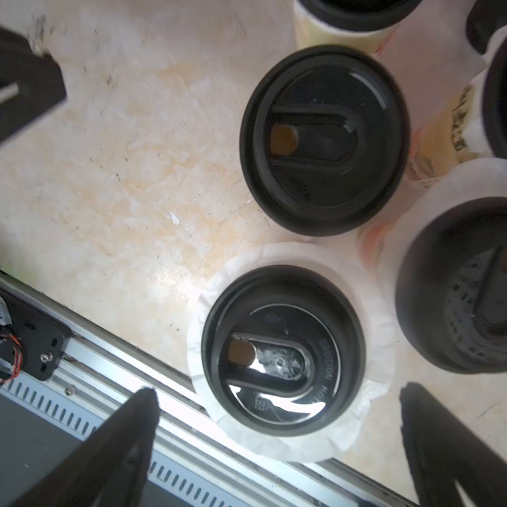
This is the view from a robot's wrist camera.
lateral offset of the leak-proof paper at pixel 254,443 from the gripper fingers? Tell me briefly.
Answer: It comes to 0.014 metres to the left.
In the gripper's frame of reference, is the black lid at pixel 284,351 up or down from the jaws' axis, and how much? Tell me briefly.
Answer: Move the gripper 0.021 metres down.
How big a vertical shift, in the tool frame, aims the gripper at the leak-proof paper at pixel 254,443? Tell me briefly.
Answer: A correction of 0.081 metres down.
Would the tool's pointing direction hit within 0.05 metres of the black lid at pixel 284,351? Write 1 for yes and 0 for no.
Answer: 1
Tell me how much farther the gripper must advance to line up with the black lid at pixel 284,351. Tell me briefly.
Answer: 0.046 metres from the fingertips.
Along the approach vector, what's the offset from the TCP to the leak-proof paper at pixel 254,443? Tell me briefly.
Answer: Looks like 0.038 metres.
